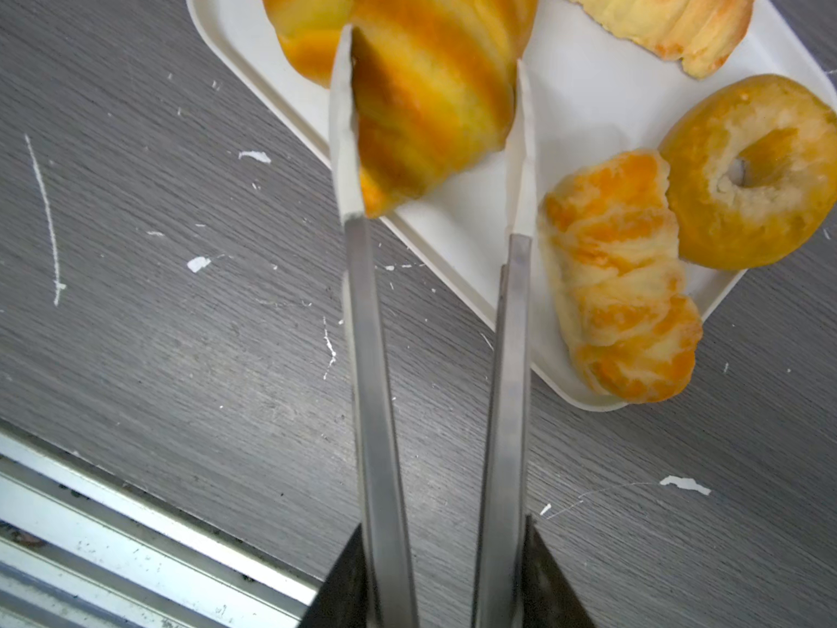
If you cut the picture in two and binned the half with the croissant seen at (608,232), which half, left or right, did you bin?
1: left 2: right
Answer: 2
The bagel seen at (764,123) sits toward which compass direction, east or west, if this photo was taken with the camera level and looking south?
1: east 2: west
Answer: 2
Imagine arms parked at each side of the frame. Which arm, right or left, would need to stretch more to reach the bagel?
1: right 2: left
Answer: 2
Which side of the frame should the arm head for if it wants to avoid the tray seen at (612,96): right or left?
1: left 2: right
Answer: 1
